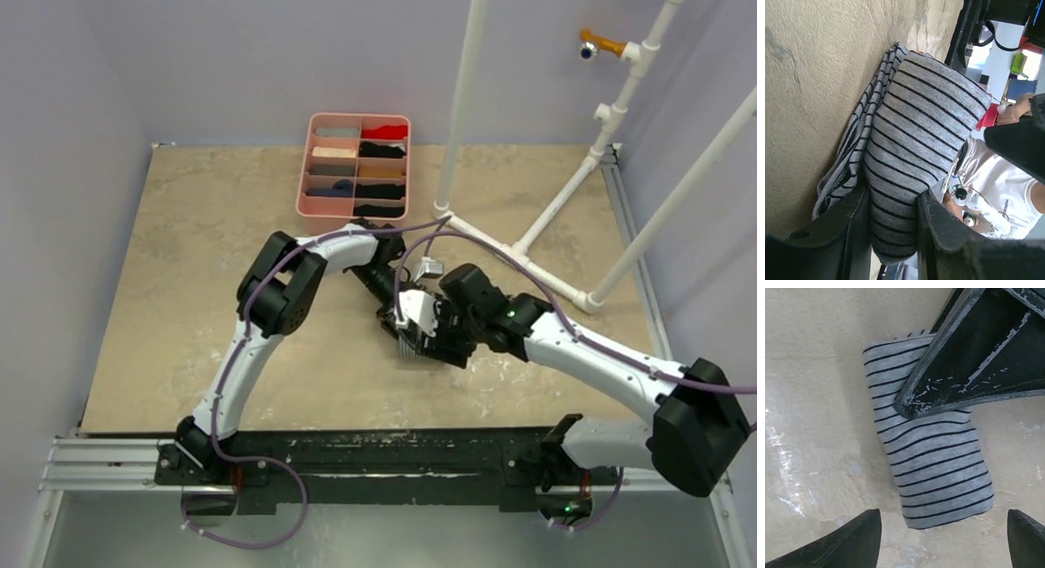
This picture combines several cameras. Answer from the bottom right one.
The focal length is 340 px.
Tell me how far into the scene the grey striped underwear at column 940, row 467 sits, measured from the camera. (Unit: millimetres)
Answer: 169 mm
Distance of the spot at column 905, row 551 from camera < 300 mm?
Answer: yes
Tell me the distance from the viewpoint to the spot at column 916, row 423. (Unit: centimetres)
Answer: 16.9 cm
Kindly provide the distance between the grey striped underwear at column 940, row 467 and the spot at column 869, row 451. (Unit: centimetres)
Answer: 6.1 cm
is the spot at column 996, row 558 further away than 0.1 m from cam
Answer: yes
